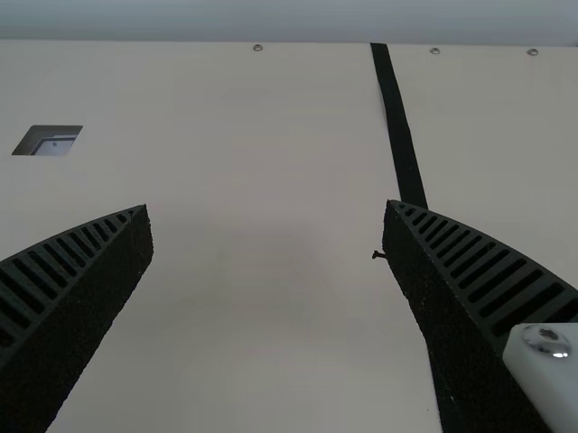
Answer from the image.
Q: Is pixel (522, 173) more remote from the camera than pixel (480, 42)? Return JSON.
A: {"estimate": false}
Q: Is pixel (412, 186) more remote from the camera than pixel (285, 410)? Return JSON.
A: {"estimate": true}
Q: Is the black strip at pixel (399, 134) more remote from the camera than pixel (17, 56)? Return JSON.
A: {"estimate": false}
